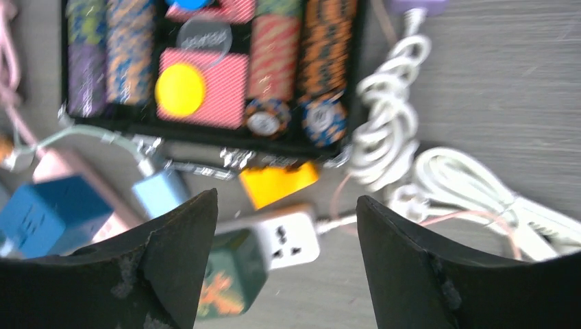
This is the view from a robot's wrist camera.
Find the pink power strip @ x=61, y=164 in the image. Is the yellow cube adapter @ x=271, y=183 to the right or left of it?
[A] left
[B] right
=> [B] right
Which of the two, the dark green cube plug @ x=235, y=279 or the white power strip @ x=283, y=227, is closer to the gripper's fingertips right now?
[A] the white power strip
[B] the dark green cube plug
=> [B] the dark green cube plug
The dark green cube plug @ x=235, y=279 stays where it is. Does the yellow cube adapter @ x=271, y=183 need to move up or down in the image to get there?
[A] up
[B] down
=> [B] down
Starting from the pink power strip @ x=61, y=164, which way in the image do you go to reach the dark green cube plug @ x=235, y=279: up or down?
[A] up
[B] down
=> [B] down
